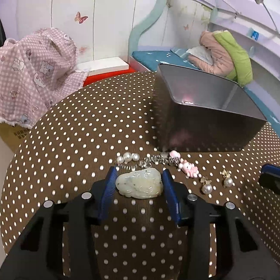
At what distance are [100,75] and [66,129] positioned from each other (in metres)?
1.00

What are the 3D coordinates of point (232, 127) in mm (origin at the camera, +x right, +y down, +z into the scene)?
(99, -13, 117)

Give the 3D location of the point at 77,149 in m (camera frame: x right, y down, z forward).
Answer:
(-0.072, 0.011, 0.140)

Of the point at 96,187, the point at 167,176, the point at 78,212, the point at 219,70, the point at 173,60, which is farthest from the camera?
the point at 173,60

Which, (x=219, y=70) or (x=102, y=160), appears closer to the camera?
(x=102, y=160)

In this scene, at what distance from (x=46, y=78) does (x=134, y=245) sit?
2.759 feet

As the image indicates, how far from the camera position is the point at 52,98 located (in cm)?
57.1

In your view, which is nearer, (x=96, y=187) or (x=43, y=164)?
(x=96, y=187)

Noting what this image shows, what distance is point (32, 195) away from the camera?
9.7cm

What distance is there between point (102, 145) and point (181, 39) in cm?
177.7

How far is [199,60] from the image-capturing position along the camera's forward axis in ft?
3.52

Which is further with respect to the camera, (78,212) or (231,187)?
(231,187)

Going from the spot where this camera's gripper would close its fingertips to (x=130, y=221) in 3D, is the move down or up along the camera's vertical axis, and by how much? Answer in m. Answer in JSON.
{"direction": "down", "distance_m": 0.038}

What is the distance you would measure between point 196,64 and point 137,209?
144.4 cm

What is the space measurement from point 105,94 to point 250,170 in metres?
0.26

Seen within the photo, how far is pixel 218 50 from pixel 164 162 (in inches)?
52.41

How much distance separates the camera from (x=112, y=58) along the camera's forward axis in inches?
44.84

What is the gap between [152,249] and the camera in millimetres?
85

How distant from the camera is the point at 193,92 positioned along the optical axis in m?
0.19

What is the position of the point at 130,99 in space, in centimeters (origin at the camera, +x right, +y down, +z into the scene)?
(-1.5, -6.5, 20.5)

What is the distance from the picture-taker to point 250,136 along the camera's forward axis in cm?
13.1

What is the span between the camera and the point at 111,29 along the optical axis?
933 millimetres

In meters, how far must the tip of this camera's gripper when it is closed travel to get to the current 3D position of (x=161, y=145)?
0.04

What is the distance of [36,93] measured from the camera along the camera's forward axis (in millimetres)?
448

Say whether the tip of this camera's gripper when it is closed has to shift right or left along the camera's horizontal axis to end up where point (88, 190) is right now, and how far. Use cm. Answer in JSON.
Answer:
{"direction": "left", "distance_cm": 4.9}

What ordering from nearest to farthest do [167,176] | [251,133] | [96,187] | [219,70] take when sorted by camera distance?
1. [96,187]
2. [167,176]
3. [251,133]
4. [219,70]

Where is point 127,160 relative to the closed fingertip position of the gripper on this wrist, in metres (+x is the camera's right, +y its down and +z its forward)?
(-0.012, -0.013, 0.005)
